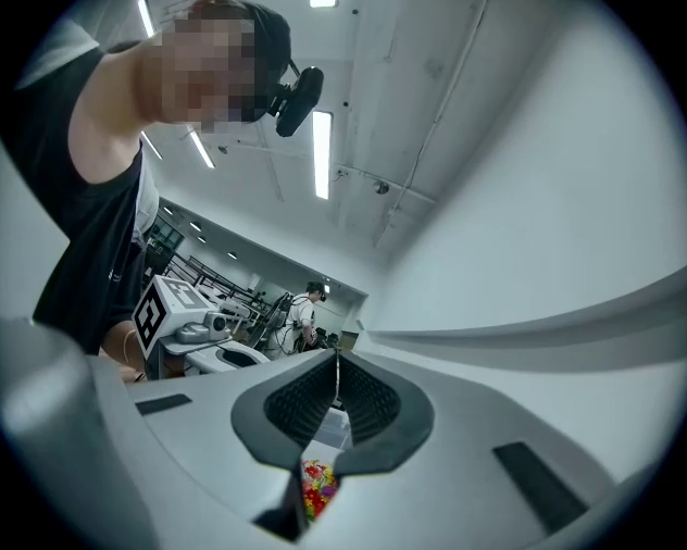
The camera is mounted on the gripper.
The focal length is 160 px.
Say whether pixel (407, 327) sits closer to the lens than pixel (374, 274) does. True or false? true
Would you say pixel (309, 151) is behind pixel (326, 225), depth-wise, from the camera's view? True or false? false
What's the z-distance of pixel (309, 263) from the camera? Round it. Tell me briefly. Approximately 3.3 meters.
